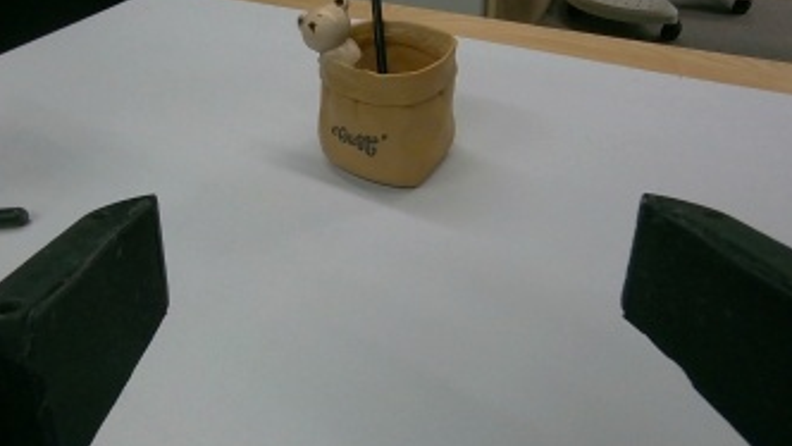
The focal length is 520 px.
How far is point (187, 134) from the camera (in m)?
0.385
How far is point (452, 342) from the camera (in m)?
0.228
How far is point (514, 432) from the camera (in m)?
0.194
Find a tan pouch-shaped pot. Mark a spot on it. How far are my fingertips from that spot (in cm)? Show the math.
Where the fingertips would meet: pixel (387, 213), depth ≈ 11.2 cm
Tan pouch-shaped pot: pixel (385, 127), depth ≈ 28.4 cm
Forward = object depth - fingertip depth = 28.4 - 11.2 = 17.2 cm
Right of the fingertips ≈ 1.2 cm
Down from the fingertips ≈ -3.7 cm
Distance = √(forward² + right² + down²) = √(17.2² + 1.2² + (-3.7)²) = 17.6 cm
